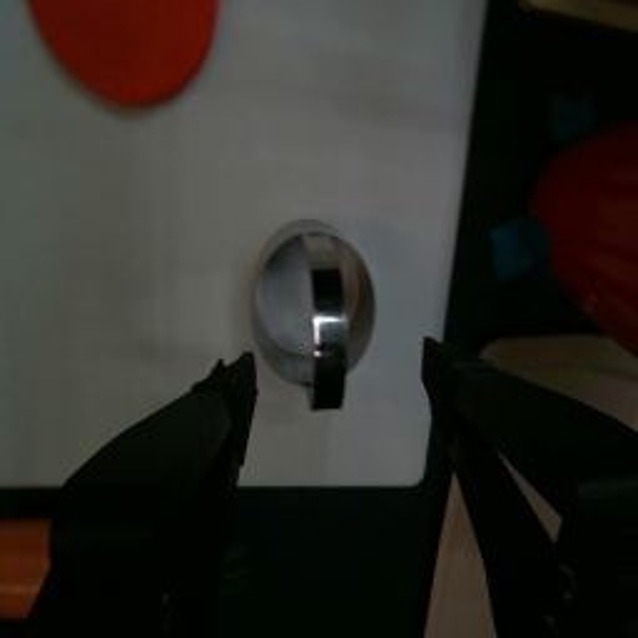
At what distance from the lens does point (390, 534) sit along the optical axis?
0.843ft

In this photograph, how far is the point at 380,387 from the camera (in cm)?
23.6

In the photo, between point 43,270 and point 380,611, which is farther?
point 380,611

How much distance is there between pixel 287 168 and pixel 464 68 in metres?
0.104

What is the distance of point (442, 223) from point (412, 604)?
197mm

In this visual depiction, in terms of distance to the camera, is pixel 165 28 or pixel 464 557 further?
pixel 464 557

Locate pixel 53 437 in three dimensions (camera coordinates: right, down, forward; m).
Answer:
(-0.145, 0.049, 0.213)

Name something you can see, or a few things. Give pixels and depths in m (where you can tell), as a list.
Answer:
- red dough [125, 38]: 0.180 m
- round metal cutter [320, 307]
- white cutting board [150, 277]: 0.206 m

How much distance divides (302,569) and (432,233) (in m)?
0.178

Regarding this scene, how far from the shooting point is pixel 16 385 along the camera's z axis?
0.672 feet

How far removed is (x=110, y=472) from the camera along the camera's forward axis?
0.077 metres

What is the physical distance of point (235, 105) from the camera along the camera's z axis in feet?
0.639

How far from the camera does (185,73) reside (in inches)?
7.32

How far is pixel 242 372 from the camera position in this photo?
128 mm

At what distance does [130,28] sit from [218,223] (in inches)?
3.01

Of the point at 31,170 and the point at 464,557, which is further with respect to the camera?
the point at 464,557

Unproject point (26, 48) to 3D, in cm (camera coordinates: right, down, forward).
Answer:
(-13.4, -9.4, 17.8)

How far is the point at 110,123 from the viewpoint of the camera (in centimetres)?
18.8
